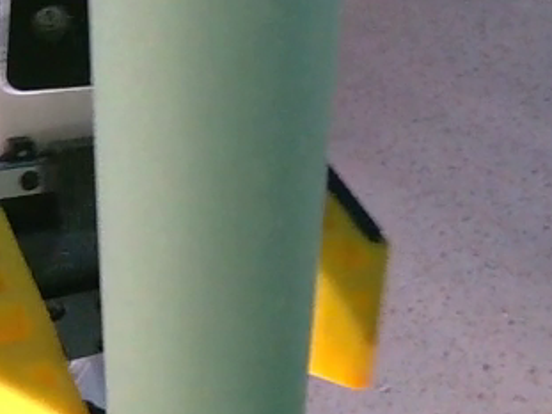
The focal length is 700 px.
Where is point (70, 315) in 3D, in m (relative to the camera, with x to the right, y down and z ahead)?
(-0.061, 0.032, 0.199)

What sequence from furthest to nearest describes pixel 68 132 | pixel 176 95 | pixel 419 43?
pixel 419 43, pixel 68 132, pixel 176 95

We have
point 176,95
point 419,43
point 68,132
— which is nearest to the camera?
point 176,95

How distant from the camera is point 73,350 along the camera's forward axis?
8.02 inches

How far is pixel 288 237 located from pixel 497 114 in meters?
0.460

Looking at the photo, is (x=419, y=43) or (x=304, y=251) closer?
(x=304, y=251)

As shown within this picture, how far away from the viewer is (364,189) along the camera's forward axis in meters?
0.541

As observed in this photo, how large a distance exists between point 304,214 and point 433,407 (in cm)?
40.7

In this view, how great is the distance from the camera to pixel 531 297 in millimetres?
404

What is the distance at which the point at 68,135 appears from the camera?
0.197 metres

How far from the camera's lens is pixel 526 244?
42.0cm

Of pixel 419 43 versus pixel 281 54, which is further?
pixel 419 43

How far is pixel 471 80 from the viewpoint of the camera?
50.3 centimetres

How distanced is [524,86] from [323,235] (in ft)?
1.084

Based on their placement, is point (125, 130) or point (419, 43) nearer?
point (125, 130)

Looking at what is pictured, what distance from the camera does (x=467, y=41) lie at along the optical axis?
0.521 metres

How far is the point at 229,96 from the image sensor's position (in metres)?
0.036

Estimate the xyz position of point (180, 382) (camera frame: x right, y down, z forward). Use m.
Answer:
(-0.006, 0.010, 0.040)

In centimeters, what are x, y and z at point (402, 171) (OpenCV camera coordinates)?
(8.9, -2.6, 51.7)

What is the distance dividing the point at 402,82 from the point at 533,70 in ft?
0.365

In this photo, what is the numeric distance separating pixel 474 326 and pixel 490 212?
0.072 metres

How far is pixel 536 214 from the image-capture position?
1.388 ft

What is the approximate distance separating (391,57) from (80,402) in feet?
1.622
